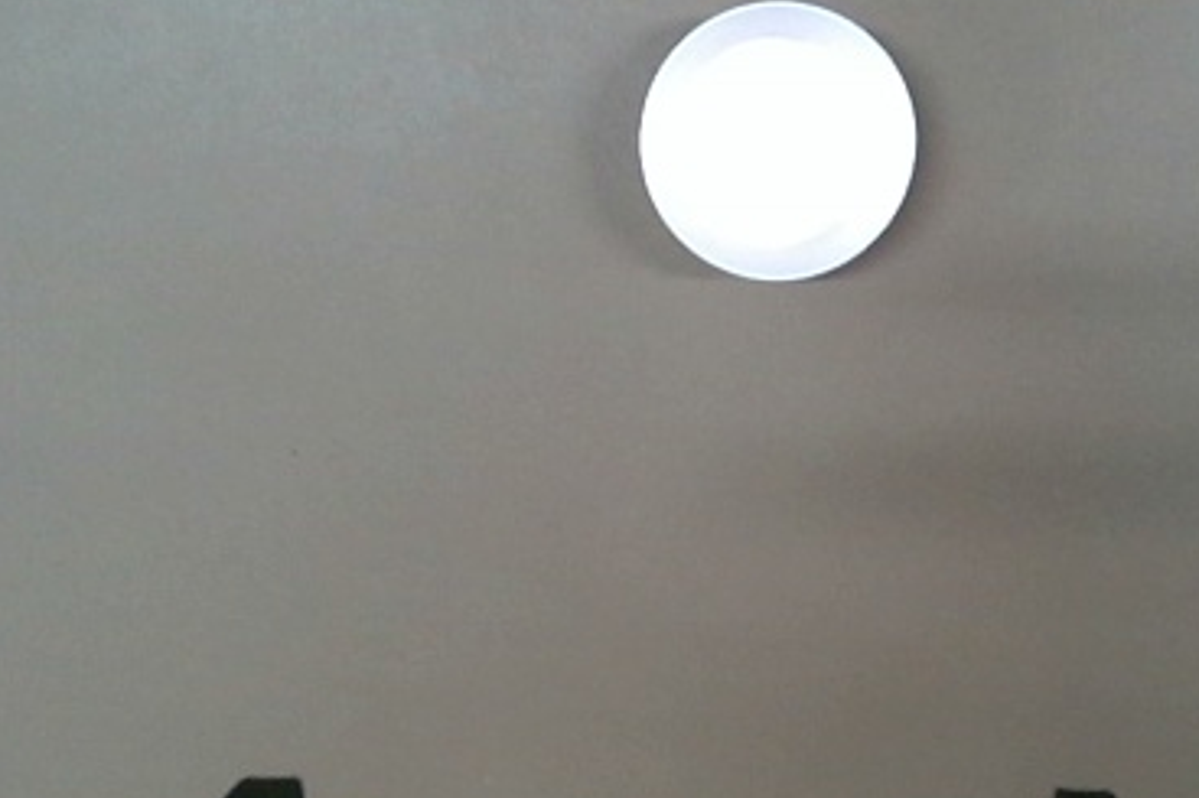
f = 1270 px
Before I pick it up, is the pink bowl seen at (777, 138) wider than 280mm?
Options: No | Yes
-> No
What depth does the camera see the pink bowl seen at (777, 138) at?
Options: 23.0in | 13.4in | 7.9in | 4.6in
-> 23.0in
